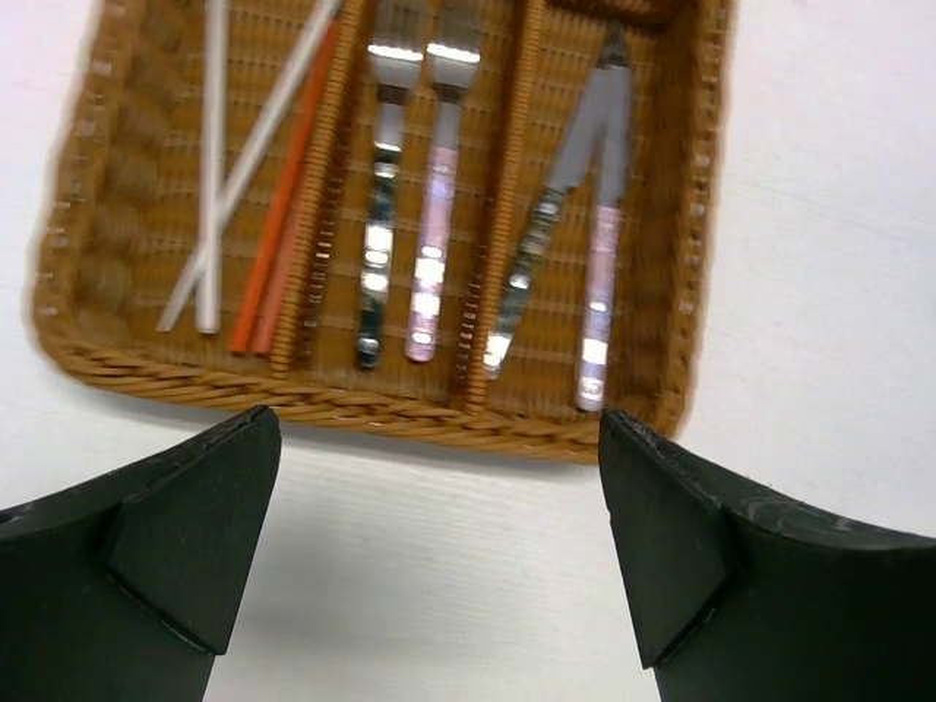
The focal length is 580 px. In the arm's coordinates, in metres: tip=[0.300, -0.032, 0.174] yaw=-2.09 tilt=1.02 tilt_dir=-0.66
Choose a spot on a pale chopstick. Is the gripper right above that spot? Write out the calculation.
Pale chopstick: pixel (313, 32)
Spot straight below the gripper: (395, 424)
Gap right in the image ≈ -0.043 m
Gap up in the image ≈ 0.208 m
Image right, in the arm's axes = (cos(yaw), sin(yaw)) = (cos(-2.09), sin(-2.09)) = (-0.496, -0.868)
Image up, in the arm's axes = (-sin(yaw), cos(yaw)) = (0.868, -0.496)
Move = gap right × image right + gap up × image up = -0.043 × (-0.496, -0.868) + 0.208 × (0.868, -0.496) = (0.202, -0.066) m
Target = tip + move = (0.300, -0.032) + (0.202, -0.066) = (0.502, -0.098) m
Distance to move = √(0.202² + (-0.066)²) = 0.213 m
Lined up (within 0.02 m)? 0.213 ≥ 0.02, so no
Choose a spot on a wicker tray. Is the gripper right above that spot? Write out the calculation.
Wicker tray: pixel (119, 240)
Spot straight below the gripper: (395, 424)
Gap right in the image ≈ -0.128 m
Gap up in the image ≈ 0.085 m
Image right, in the arm's axes = (cos(yaw), sin(yaw)) = (cos(-2.09), sin(-2.09)) = (-0.496, -0.868)
Image up, in the arm's axes = (-sin(yaw), cos(yaw)) = (0.868, -0.496)
Move = gap right × image right + gap up × image up = -0.128 × (-0.496, -0.868) + 0.085 × (0.868, -0.496) = (0.137, 0.069) m
Target = tip + move = (0.300, -0.032) + (0.137, 0.069) = (0.437, 0.037) m
Distance to move = √(0.137² + 0.069²) = 0.153 m
Lined up (within 0.02 m)? 0.153 ≥ 0.02, so no
